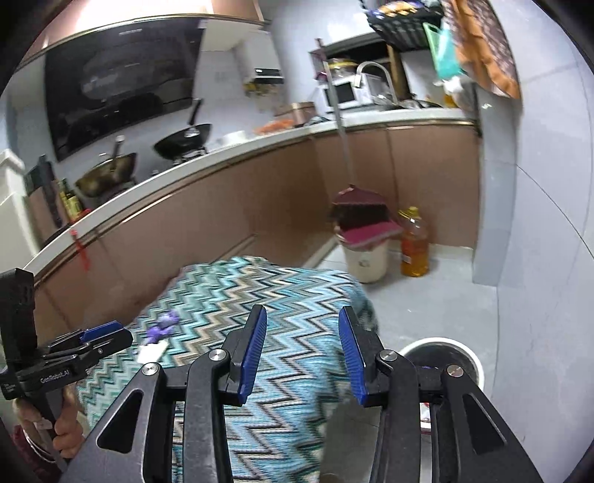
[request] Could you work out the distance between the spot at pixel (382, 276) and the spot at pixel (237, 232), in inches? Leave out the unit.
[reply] 29.9
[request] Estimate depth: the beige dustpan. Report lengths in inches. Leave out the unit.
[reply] Not visible
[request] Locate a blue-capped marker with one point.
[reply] Blue-capped marker not visible
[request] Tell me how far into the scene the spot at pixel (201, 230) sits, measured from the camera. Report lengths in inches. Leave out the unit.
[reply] 30.9
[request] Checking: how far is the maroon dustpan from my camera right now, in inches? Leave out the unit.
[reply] 40.2
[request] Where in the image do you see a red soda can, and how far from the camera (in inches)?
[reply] Can't see any red soda can
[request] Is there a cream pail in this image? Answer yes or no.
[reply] Yes
